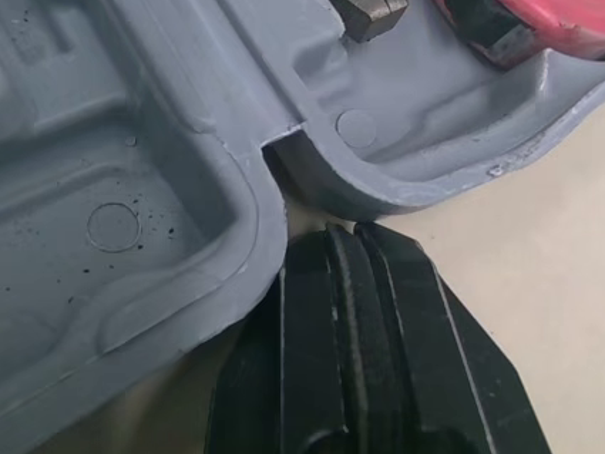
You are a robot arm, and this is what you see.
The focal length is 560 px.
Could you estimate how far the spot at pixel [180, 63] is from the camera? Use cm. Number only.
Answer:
8.0
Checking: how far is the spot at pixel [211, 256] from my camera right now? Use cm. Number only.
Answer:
7.0
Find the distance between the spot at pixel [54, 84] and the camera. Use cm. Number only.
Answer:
8.1
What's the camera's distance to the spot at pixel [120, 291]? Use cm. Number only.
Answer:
6.7
